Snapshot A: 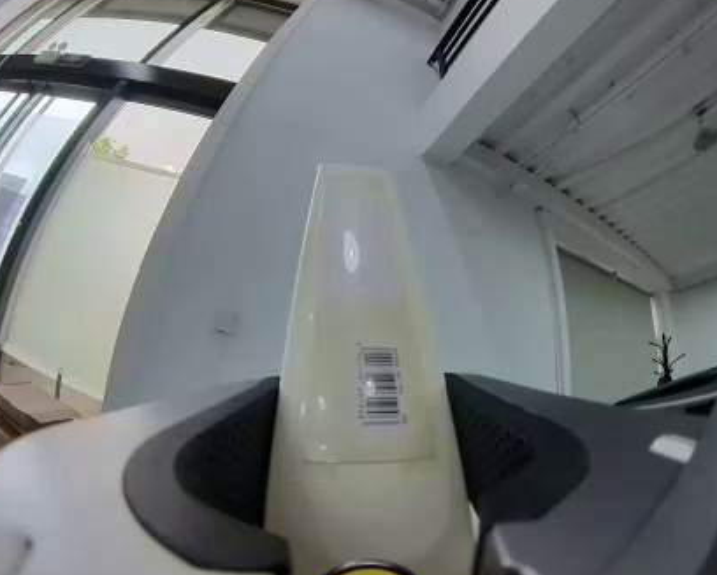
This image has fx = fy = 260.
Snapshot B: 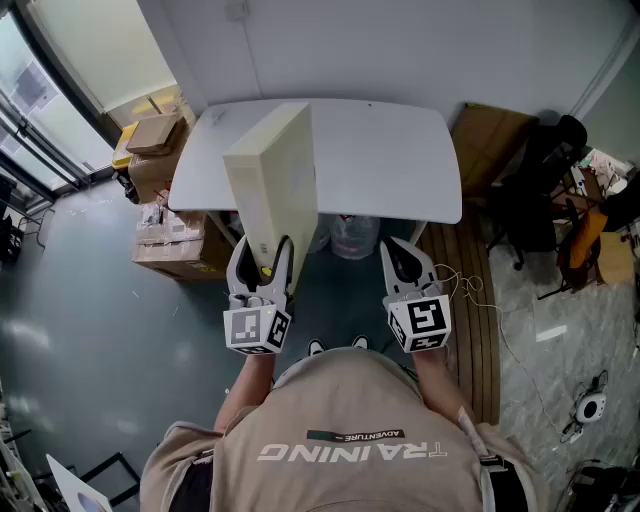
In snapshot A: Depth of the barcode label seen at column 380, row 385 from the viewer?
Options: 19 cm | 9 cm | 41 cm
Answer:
9 cm
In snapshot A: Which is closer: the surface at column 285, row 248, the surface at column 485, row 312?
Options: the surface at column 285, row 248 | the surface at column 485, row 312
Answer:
the surface at column 285, row 248
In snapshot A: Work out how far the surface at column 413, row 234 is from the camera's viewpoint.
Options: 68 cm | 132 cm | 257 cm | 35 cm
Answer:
132 cm
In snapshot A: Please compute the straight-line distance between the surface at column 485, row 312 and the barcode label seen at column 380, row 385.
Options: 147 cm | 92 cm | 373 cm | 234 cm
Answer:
147 cm
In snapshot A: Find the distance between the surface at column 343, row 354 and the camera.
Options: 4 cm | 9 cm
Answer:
9 cm
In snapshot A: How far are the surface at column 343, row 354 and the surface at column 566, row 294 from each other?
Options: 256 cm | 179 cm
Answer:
256 cm
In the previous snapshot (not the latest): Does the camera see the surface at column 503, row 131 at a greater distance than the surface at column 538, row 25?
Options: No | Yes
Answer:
Yes
